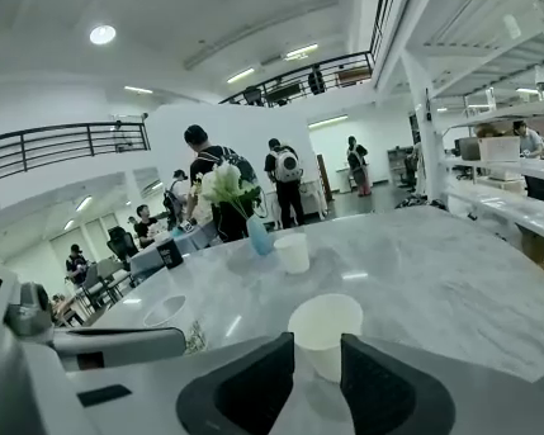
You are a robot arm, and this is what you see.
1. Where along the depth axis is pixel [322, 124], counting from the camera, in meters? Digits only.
5.084
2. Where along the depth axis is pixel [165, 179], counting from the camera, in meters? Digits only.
4.616
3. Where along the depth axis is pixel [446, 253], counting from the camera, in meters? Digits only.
0.269
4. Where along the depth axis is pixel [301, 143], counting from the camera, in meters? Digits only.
3.645
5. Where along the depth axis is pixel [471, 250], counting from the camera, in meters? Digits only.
0.241
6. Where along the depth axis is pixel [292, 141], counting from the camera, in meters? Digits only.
3.668
